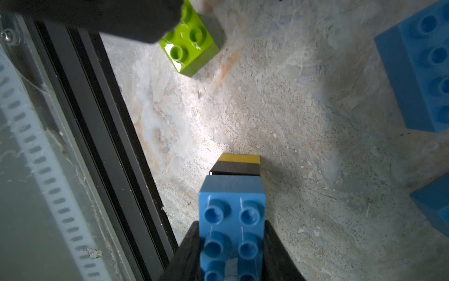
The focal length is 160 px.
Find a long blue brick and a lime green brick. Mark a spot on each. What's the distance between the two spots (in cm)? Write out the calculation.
Long blue brick: at (231, 196), depth ≈ 7.6 cm
Lime green brick: at (189, 46), depth ≈ 10.2 cm
Difference in the image plane ≈ 8.6 cm
Depth difference = 10.2 − 7.6 = 2.6 cm
Straight-line distance = √(difference in the image plane² + depth difference²) = √(8.6² + 2.6²) = 9.0 cm
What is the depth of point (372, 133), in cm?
11.2
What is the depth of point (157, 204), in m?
0.153
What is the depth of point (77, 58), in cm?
13.5
